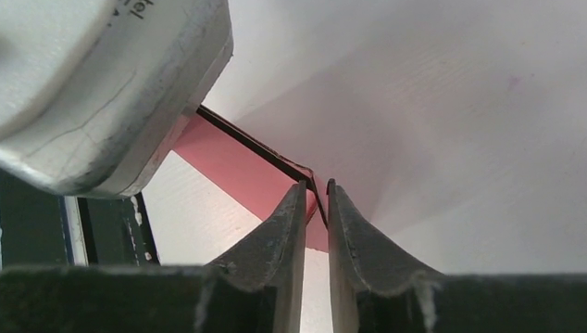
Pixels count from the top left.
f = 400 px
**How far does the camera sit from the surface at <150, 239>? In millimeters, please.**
287 millimeters

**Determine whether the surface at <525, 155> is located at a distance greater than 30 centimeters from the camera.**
no

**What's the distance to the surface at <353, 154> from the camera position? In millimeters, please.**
256 millimeters

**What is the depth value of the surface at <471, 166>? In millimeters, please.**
227 millimeters

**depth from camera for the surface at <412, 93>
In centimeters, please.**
25.5 centimeters

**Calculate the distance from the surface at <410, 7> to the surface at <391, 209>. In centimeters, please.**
14.7 centimeters

